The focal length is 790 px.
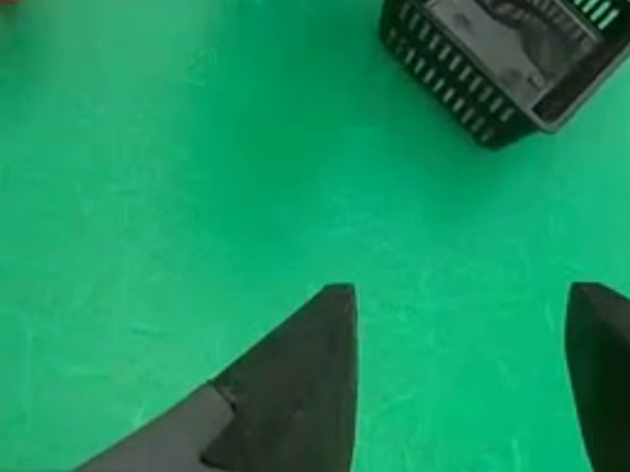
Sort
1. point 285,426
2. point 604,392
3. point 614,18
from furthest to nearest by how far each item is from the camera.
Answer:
point 614,18 > point 604,392 > point 285,426

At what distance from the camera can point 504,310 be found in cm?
36.0

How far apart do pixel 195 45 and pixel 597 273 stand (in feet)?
0.73

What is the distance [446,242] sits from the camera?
364 mm

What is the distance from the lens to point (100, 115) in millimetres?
335

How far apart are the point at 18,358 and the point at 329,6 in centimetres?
22.0

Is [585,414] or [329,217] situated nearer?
[585,414]

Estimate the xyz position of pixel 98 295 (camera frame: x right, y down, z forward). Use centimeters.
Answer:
(-8.0, 2.2, 30.8)

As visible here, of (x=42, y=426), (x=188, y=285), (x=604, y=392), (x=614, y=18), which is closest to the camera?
(x=604, y=392)

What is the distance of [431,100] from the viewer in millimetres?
392

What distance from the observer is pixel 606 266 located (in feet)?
1.27

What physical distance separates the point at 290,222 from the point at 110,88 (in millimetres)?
95

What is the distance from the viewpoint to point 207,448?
6.4 centimetres

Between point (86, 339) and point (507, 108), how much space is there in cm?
20.2

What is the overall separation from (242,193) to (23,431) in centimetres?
12.3

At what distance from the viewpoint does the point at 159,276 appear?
1.043 ft

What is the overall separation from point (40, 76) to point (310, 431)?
29.6 cm

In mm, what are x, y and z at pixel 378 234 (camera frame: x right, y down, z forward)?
(29, -1, 354)

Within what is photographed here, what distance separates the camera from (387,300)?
344 mm

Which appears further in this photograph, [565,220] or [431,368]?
[565,220]

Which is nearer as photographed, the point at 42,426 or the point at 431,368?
the point at 42,426

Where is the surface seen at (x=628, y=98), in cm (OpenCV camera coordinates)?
(18.1, -7.9, 43.7)

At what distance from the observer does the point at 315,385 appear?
0.08 meters
